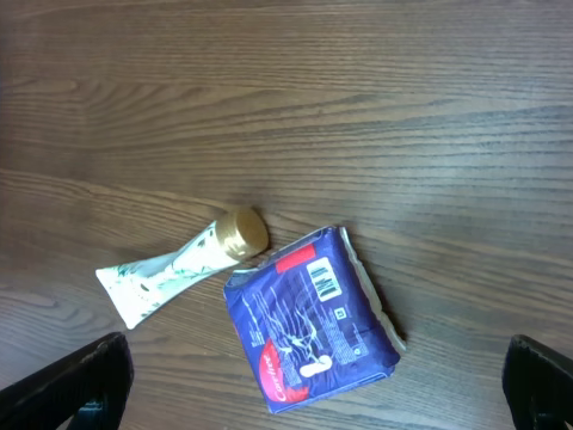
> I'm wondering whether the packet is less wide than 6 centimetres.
no
